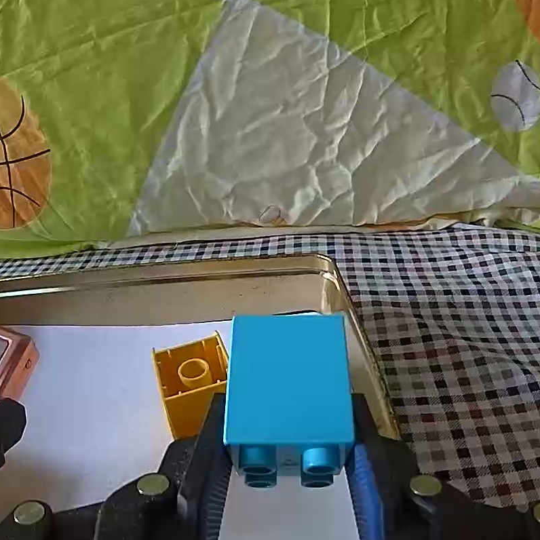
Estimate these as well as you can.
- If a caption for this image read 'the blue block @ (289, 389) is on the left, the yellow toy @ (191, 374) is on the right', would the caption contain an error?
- yes
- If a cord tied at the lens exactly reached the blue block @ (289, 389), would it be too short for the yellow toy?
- yes
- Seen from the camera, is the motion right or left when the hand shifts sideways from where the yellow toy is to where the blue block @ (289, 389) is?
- right
